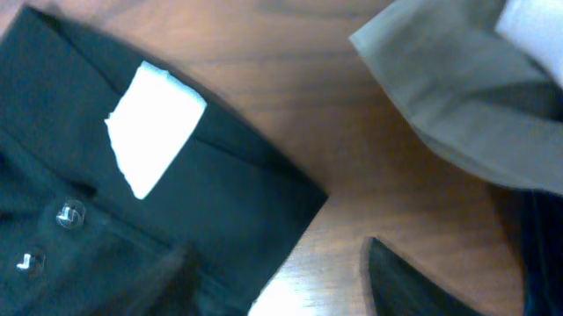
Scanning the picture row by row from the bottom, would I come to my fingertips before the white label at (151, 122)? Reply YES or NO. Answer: YES.
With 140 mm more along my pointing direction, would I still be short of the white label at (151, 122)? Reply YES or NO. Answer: NO.
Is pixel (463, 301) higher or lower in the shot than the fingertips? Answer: Lower.
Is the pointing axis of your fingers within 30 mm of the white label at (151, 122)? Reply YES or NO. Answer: NO.
